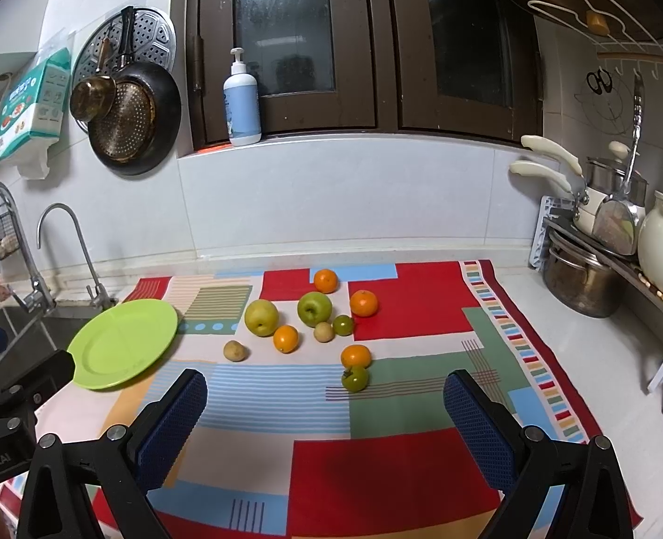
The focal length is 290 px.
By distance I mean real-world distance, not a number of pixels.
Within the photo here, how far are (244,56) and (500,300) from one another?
25.88 inches

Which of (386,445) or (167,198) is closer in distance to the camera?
(386,445)

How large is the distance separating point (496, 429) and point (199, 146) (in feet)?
2.018

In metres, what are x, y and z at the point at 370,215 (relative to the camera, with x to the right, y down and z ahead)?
(0.071, -0.098, 0.516)

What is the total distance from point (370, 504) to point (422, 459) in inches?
2.58

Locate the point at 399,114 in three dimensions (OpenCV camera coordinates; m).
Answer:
(0.133, -0.302, 0.493)

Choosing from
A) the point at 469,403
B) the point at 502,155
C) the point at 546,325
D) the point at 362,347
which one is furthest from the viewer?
the point at 502,155

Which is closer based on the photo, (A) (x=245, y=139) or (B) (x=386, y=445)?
(B) (x=386, y=445)

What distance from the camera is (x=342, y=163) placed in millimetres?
471

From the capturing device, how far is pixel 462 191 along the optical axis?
493 millimetres

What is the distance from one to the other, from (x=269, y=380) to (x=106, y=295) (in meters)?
0.449

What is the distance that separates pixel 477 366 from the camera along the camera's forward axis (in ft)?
1.035

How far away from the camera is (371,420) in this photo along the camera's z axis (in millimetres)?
263

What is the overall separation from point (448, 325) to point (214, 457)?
34.7 centimetres

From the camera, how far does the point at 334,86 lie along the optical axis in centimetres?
46.8

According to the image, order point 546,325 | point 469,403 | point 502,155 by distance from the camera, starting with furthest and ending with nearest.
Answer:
point 502,155 → point 546,325 → point 469,403

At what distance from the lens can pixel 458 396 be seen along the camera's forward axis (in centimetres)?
9.0

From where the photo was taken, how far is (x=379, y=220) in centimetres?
52.1

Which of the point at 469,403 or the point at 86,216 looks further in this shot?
the point at 86,216

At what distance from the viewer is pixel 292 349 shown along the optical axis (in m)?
0.356

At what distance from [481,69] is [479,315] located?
1.631ft

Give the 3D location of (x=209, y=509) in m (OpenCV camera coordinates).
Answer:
(-0.106, 0.208, 0.169)

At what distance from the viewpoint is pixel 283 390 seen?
30.4cm
